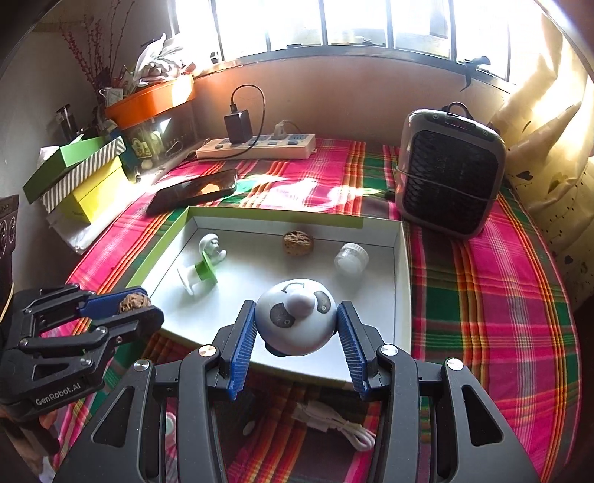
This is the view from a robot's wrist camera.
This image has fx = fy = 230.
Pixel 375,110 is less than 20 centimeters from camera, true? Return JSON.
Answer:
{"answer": false}
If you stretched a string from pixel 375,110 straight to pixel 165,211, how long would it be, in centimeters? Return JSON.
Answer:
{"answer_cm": 45.5}
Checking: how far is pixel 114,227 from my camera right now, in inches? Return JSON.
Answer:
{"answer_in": 12.5}
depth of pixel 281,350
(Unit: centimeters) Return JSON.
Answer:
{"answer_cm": 10.5}
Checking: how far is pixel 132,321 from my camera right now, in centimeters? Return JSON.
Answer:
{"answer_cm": 11.3}
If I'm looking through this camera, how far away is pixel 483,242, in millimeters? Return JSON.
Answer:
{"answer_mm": 213}
